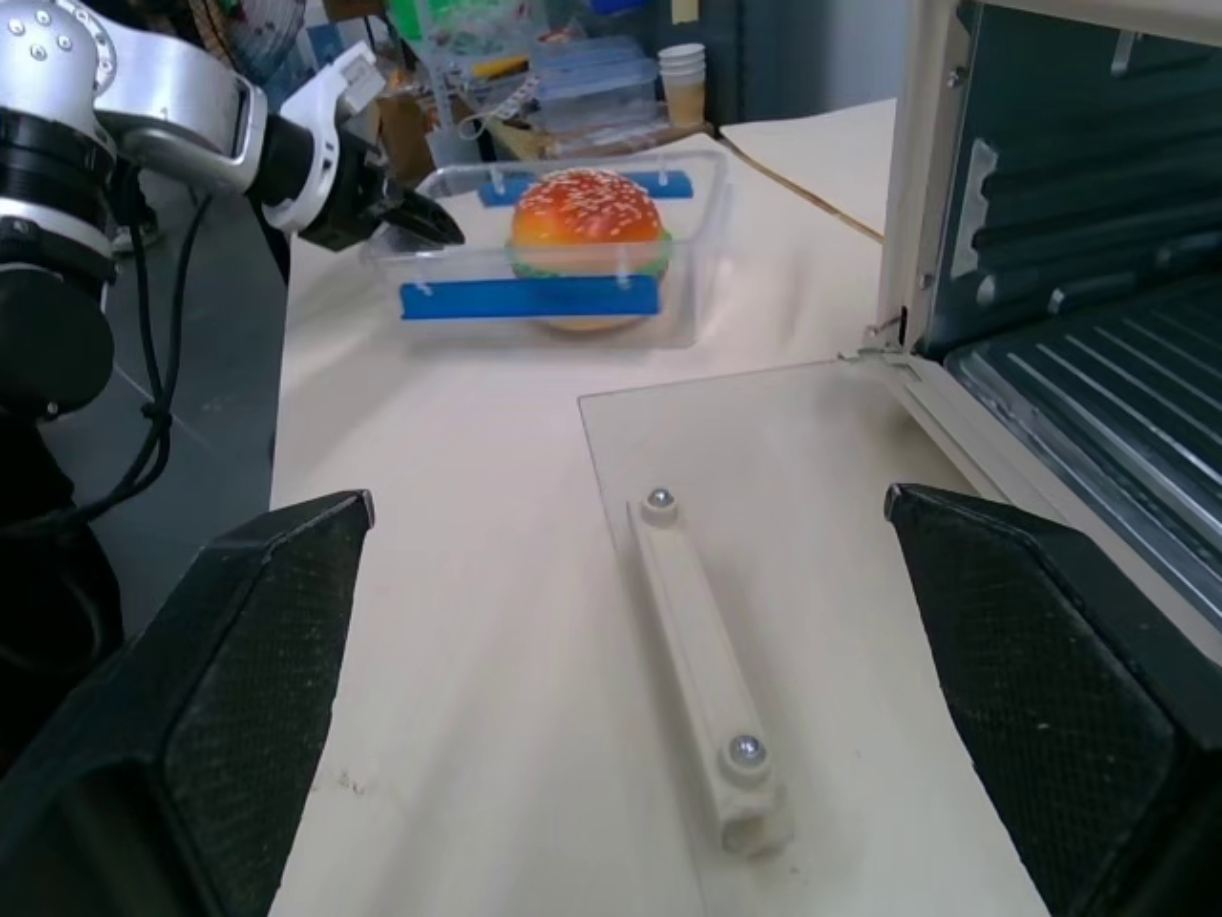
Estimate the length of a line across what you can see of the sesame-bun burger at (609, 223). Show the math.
Physical size ≈ 8.4 cm
Endpoints: (515, 221), (662, 225)
Size in pixels = √((662 − 515)² + (225 − 221)²) = 147 px
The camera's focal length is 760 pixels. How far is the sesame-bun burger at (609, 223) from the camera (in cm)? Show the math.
Depth = focal length × physical size ÷ size in pixels = 760 × 8.4 ÷ 147 = 43.4 cm
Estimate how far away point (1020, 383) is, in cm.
29.6
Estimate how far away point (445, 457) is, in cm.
37.2
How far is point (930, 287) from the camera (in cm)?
31.0
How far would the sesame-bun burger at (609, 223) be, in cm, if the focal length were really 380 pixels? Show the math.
Depth = focal length × physical size ÷ size in pixels = 380 × 8.4 ÷ 147 = 21.7 cm
